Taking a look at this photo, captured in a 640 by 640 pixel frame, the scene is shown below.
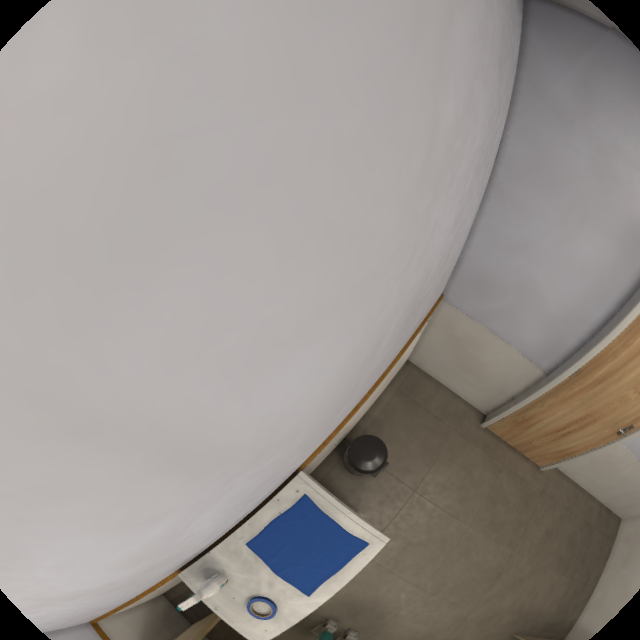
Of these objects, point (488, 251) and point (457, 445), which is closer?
point (488, 251)

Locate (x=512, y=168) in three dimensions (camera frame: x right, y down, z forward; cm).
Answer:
(82.5, -64.9, 71.6)

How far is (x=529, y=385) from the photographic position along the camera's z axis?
4.148 feet

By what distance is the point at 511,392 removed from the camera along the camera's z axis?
1.422 metres

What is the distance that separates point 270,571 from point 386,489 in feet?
3.782

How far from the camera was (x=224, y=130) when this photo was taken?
85 millimetres

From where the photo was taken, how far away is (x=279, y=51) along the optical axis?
0.070 meters

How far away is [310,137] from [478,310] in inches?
60.41

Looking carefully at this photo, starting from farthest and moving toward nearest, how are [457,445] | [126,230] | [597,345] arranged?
[457,445], [597,345], [126,230]

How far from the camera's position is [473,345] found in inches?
58.53

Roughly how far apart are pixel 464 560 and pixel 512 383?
4.673 feet

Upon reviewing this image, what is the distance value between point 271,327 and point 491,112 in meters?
0.744

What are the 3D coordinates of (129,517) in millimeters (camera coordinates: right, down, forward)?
(-224, 233, 169)

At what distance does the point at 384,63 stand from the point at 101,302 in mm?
235

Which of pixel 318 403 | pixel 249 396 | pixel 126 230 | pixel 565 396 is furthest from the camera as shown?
pixel 565 396

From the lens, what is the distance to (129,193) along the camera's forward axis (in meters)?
0.071

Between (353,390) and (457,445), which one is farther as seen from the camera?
(457,445)

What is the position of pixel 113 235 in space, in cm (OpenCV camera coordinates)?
(-8.4, -3.5, 7.5)

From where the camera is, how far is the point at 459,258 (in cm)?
121.8

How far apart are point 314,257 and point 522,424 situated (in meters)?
2.087

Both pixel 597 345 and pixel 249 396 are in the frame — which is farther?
pixel 597 345

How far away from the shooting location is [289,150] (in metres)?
0.119

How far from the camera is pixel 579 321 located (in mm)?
811
